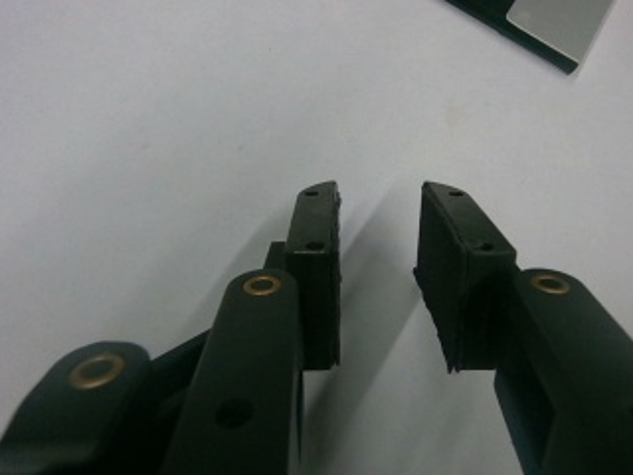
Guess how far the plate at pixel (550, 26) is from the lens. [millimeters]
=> 145
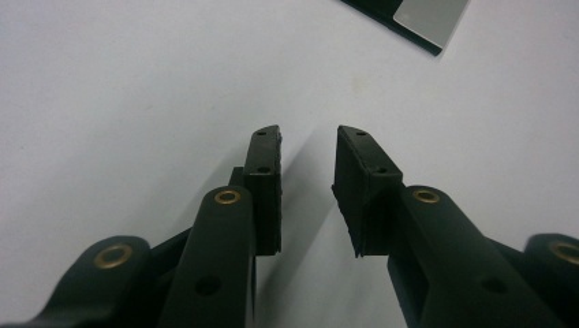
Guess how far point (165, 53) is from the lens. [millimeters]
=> 128
